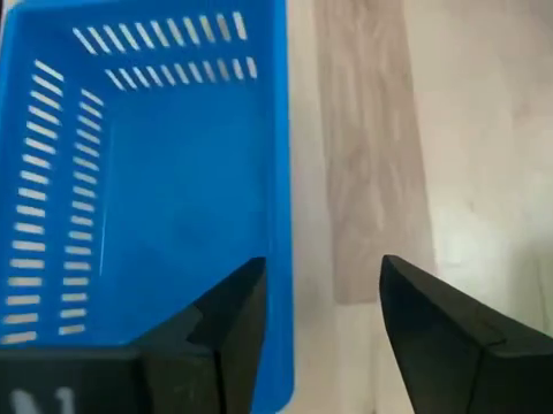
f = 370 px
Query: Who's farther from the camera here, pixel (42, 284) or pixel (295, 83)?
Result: pixel (295, 83)
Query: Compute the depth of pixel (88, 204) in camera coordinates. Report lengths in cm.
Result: 18.7 cm
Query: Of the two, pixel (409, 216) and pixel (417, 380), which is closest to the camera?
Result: pixel (417, 380)
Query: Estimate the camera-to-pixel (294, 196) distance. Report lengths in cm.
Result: 18.4 cm
